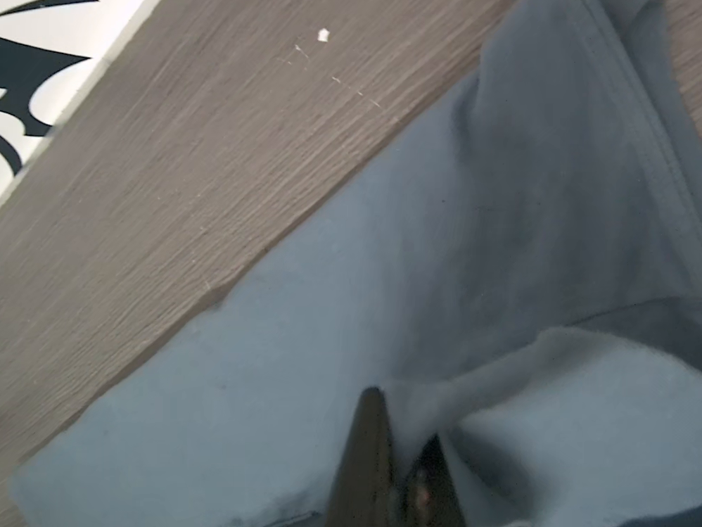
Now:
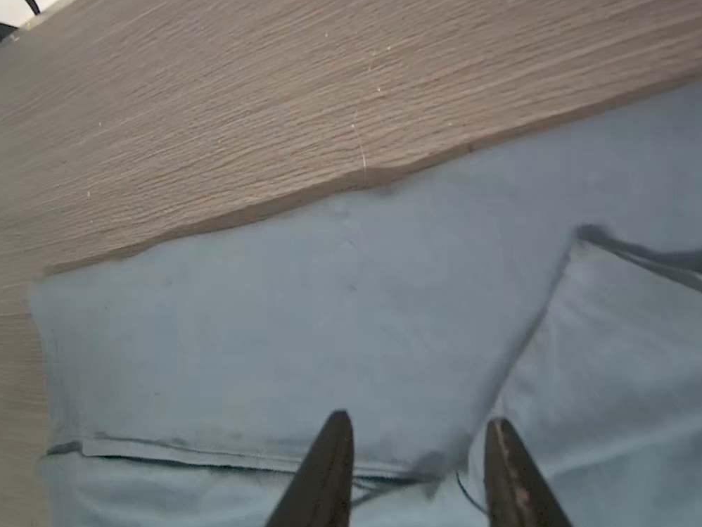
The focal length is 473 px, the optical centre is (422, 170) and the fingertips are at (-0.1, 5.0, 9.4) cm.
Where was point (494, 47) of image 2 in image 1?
[258, 174]
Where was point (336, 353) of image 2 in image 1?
[229, 443]
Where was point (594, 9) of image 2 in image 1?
[305, 130]
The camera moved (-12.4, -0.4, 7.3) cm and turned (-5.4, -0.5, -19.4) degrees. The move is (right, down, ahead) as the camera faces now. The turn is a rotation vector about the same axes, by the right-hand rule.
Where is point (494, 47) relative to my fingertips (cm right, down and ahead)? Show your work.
In image 1: (258, 174)
Lens distortion: small
Without the rotation = (258, 174) rotated by (5.4, 0.5, 19.4) degrees = (277, 76)
Shift in x = 277 − 494 = -217 px
Pixels from centre = 277 − 422 = -145 px
Depth = (focal length × move right − pixels from centre × move ahead) ÷ shift = (473 × (-12.4) − (-145) × 7.3) ÷ (-217) = (-5865.2 − (-1058.5)) ÷ (-217) = -4806.7 ÷ (-217) = 22.2 cm
Right of the camera ≈ 3.4 cm
Down from the camera ≈ -5.4 cm
From the fingertips = (right, down, depth) − fingertips = (3.4, -5.4, 22.2) − (-0.1, 5.0, 9.4) = (3.5, -10.4, 12.8) cm
Would closing now pinch that exact spot? no
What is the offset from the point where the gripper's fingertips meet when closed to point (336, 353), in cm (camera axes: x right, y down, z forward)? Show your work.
In image 1: (229, 443)
Lens distortion: small
Without the rotation = (229, 443) rotated by (5.4, 0.5, 19.4) degrees = (173, 313)
Shift in x = 173 − 336 = -163 px
Pixels from centre = 173 − 422 = -249 px
Depth = (focal length × move right − pixels from centre × move ahead) ÷ shift = (473 × (-12.4) − (-249) × 7.3) ÷ (-163) = (-5865.2 − (-1817.7)) ÷ (-163) = -4047.5 ÷ (-163) = 24.8 cm
Right of the camera ≈ -4.5 cm
Down from the camera ≈ 9.0 cm
From the fingertips = (right, down, depth) − fingertips = (-4.5, 9.0, 24.8) − (-0.1, 5.0, 9.4) = (-4.4, 4.0, 15.4) cm
Would closing now pinch that exact spot? no
